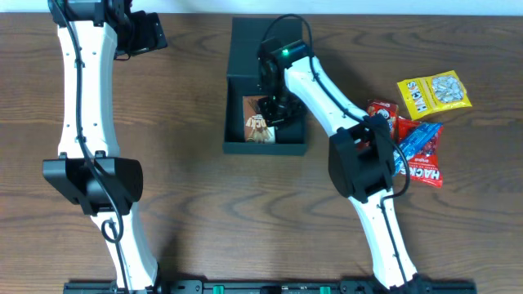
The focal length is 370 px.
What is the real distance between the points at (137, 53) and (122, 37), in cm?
7.9
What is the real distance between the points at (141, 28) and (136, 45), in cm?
3.2
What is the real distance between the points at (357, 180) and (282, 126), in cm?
30.7
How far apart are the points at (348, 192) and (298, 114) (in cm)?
29.4
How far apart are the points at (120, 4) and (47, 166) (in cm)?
24.7
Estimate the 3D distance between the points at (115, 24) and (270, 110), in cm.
39.9
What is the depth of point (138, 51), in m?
0.68
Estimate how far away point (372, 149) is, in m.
0.62
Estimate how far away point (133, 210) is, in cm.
58.4
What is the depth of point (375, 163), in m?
0.60
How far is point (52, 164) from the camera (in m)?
0.47
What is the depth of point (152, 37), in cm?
67.3
